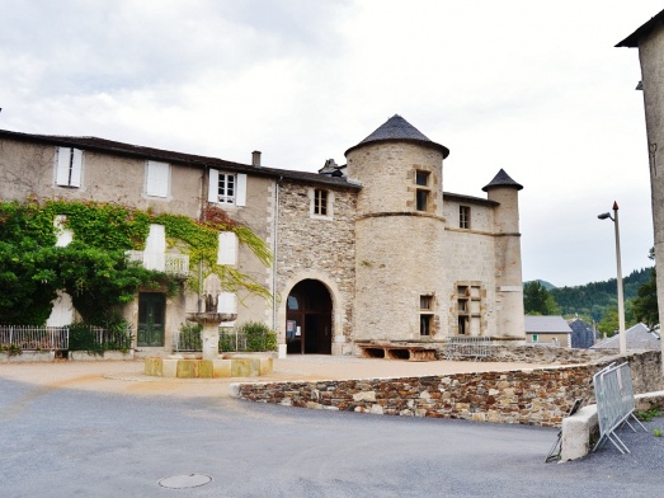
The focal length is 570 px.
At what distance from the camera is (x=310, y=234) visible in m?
21.0

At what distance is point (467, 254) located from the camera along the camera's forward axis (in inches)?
960

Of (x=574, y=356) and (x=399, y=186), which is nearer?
(x=574, y=356)

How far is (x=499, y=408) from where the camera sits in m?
12.2

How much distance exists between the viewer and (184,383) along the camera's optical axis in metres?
11.0

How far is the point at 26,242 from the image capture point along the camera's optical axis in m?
15.5

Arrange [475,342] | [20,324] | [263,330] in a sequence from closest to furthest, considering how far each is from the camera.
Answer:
[20,324] < [263,330] < [475,342]

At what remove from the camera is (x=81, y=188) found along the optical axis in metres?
17.4

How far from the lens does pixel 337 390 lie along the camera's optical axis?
10275 millimetres

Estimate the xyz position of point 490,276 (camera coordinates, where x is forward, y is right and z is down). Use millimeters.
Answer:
(24846, 6930, 1190)

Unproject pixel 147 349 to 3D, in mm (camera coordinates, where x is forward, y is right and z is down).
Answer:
(17587, -5595, 3070)

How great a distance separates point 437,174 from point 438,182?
30 centimetres

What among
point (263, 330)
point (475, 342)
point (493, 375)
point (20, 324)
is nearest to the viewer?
point (493, 375)

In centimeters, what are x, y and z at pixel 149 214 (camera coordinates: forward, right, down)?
(1814, -573, -110)

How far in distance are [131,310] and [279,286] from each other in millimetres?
5002

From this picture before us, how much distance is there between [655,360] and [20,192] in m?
18.3

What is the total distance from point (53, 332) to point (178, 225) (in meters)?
4.85

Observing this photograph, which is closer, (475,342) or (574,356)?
(574,356)

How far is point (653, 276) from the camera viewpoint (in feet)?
109

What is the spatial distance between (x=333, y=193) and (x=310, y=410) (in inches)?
510

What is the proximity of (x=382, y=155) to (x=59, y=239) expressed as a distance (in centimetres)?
1141

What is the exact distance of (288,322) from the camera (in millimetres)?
21799
